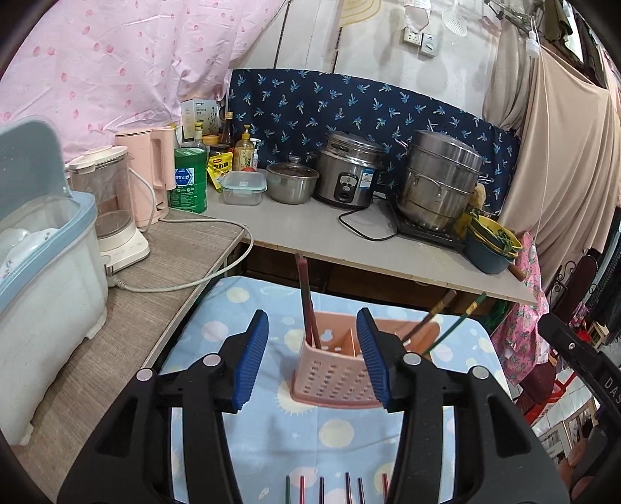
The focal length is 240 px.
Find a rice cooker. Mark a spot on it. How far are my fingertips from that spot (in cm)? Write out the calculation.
Where the fingertips would meet: at (311, 313), depth ≈ 13.1 cm
Rice cooker: at (348, 167), depth ≈ 76.7 cm
Forward = object depth − fingertip depth = 76.7 − 13.1 = 63.6 cm
Right of the fingertips ≈ 12.4 cm
Down from the fingertips ≈ -32.0 cm
Total distance = √(forward² + right² + down²) = √(63.6² + 12.4² + (-32.0)²) = 72.3 cm
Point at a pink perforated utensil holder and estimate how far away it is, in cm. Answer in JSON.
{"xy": [330, 377], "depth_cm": 25.9}
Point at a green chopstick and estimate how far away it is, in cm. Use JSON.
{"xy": [479, 300], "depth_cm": 26.3}
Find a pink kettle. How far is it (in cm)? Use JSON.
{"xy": [150, 145], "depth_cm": 41.3}
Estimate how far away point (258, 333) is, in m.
0.10
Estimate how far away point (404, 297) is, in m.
0.76
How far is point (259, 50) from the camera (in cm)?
84.7
